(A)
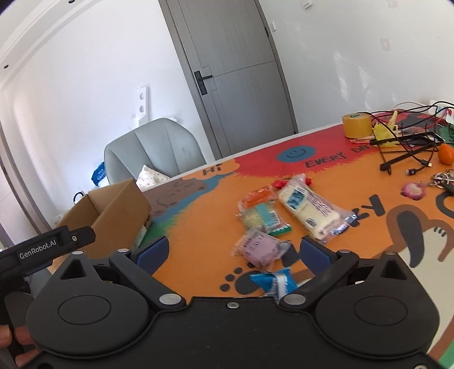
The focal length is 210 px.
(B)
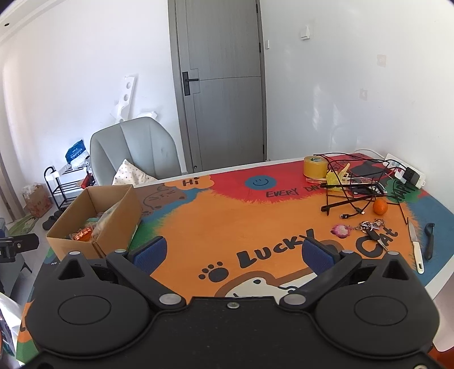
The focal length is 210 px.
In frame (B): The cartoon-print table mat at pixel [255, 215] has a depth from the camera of 0.501 m.
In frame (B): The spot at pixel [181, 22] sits 1.469 m from the camera.
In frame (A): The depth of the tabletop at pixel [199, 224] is 0.358 m.
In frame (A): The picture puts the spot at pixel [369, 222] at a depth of 0.235 m.
